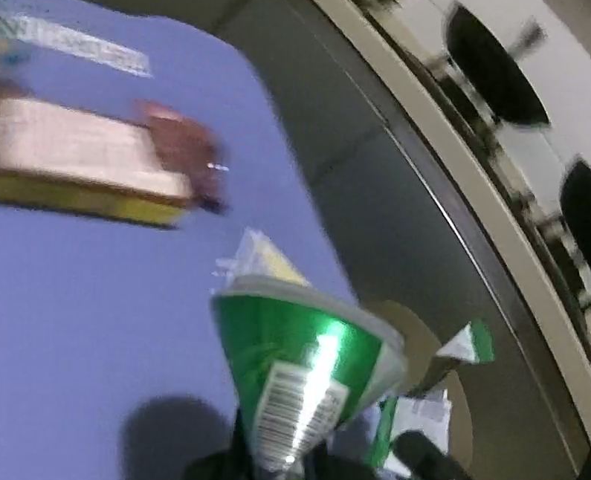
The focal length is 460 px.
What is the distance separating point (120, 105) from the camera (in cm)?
29.7

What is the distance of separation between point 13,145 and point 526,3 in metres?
1.246

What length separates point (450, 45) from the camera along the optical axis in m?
0.813

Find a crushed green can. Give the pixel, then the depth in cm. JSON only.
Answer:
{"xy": [307, 368], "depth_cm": 10.1}

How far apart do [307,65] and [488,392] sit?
0.606m

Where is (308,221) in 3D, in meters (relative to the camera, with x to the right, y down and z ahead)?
(0.011, -0.016, 0.392)

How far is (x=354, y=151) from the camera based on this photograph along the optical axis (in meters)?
0.722

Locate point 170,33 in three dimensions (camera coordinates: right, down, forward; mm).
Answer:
(-119, -211, 414)

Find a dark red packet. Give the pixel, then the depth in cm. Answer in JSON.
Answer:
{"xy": [188, 138], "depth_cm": 26.6}

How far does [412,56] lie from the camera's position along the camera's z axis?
84.3 cm

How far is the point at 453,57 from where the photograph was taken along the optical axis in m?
0.831

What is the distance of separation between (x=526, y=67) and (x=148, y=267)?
1.136 meters

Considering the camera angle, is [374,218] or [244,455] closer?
[244,455]

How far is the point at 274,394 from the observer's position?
98 mm

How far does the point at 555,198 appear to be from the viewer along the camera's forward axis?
1019mm

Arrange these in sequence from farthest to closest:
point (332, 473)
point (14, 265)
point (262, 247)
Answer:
point (262, 247) → point (14, 265) → point (332, 473)

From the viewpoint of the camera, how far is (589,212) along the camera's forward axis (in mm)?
711

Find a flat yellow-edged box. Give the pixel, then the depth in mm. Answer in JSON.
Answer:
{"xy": [84, 160], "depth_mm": 212}

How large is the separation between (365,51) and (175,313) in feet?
1.949

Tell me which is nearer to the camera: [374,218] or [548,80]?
[374,218]
